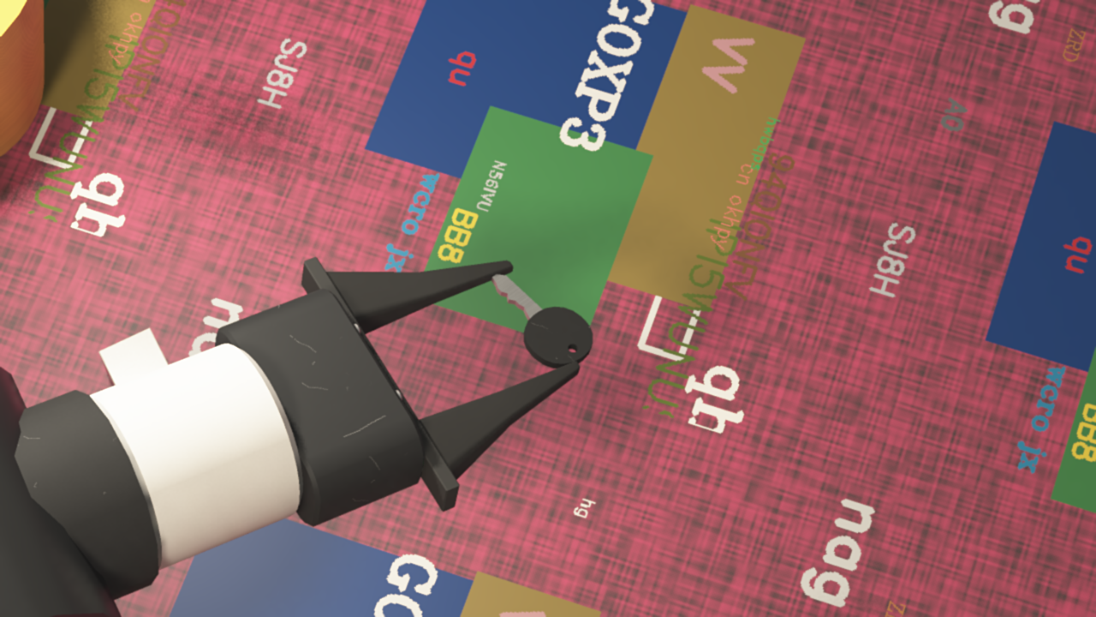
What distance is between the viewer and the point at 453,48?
4.728 feet

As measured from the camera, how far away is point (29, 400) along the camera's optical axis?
1.369m

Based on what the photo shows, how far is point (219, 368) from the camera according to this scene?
1104mm

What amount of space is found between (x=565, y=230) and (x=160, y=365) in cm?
20.3

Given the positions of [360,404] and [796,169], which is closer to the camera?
[360,404]

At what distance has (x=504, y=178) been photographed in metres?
1.412

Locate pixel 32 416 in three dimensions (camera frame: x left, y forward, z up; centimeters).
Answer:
(18.9, 108.2, -3.9)

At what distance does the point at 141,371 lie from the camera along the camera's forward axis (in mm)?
1346

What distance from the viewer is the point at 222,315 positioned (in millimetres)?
1385

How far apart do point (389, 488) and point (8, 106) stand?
0.355 meters

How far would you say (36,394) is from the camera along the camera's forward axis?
1.370 m

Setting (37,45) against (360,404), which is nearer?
(360,404)

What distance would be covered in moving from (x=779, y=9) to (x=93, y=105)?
33.8 cm

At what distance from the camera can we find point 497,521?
134.2 centimetres

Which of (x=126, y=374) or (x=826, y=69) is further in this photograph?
(x=826, y=69)

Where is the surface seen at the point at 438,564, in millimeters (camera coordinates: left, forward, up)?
(49, 1334, -116)

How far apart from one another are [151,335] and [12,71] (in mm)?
136
